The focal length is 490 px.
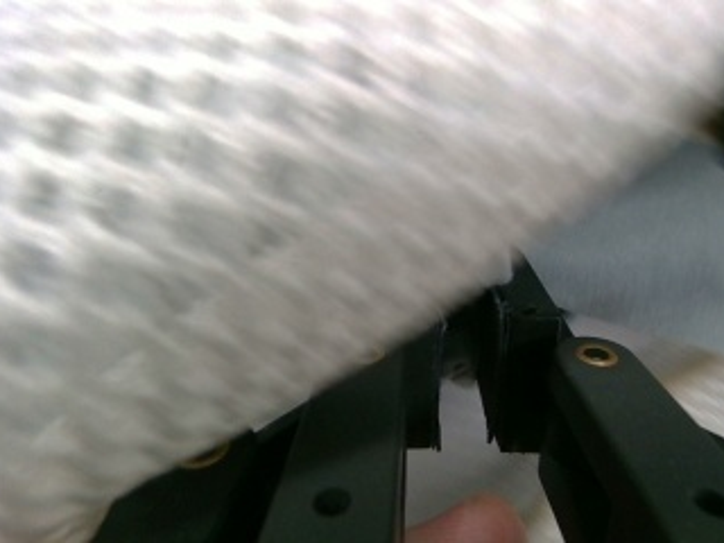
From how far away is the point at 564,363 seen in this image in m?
0.07

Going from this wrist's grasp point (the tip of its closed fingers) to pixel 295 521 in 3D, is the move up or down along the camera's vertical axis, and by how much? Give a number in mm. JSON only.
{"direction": "down", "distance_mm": 21}

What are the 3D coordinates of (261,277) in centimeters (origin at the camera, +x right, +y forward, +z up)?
(-1.1, 5.5, -0.1)

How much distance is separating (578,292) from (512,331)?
0.05m

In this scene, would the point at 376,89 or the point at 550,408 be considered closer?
the point at 376,89

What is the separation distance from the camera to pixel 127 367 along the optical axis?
5.6 cm

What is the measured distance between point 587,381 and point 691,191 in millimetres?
94

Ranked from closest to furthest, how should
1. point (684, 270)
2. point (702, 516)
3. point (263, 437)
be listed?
point (702, 516) → point (263, 437) → point (684, 270)

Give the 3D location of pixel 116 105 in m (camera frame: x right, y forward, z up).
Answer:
(-0.025, 0.052, 0.017)

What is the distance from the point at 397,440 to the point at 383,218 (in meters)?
0.03

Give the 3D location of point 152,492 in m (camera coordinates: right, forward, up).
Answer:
(-0.023, 0.055, -0.024)

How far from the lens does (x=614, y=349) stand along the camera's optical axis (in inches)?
2.75

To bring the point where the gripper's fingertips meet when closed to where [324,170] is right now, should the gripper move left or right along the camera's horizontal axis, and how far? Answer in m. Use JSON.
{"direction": "left", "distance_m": 0.023}

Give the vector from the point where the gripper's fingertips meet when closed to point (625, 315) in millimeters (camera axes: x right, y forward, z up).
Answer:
(45, 4, -9)

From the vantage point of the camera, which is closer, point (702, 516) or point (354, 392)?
point (702, 516)

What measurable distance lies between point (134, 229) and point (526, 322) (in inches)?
2.12

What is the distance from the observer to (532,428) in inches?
3.05

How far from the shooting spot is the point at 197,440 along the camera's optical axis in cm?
5.7

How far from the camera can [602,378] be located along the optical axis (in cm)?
6.3

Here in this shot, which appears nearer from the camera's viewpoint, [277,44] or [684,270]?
[277,44]

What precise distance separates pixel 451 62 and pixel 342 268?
0.083ft

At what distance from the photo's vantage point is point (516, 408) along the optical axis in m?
0.08

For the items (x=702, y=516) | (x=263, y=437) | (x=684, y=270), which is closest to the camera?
(x=702, y=516)

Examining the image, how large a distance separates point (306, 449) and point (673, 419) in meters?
0.04

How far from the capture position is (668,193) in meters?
0.13

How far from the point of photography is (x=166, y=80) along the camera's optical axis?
0.05m

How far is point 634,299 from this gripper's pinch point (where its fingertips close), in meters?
0.05
